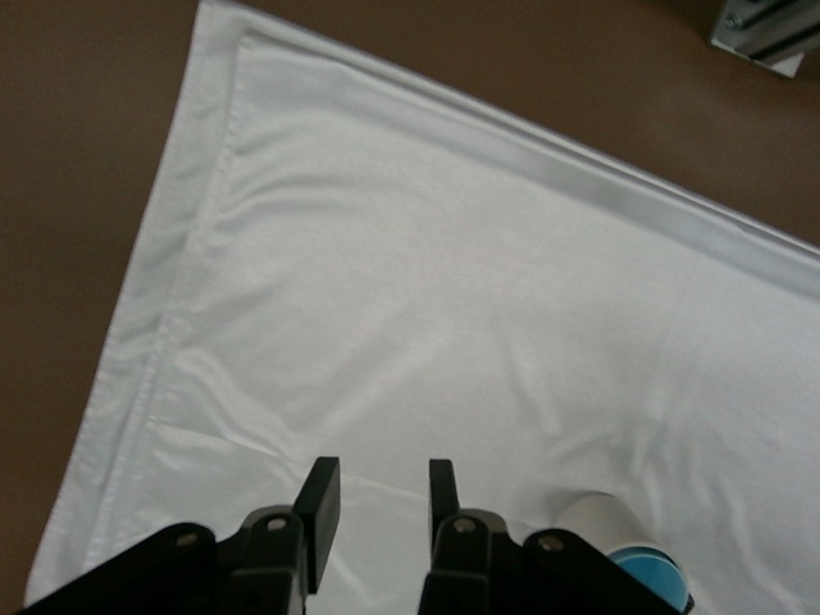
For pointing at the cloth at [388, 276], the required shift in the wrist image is up.
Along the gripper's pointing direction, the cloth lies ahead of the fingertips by 0.289 m.
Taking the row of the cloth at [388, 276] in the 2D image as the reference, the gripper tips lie below it.
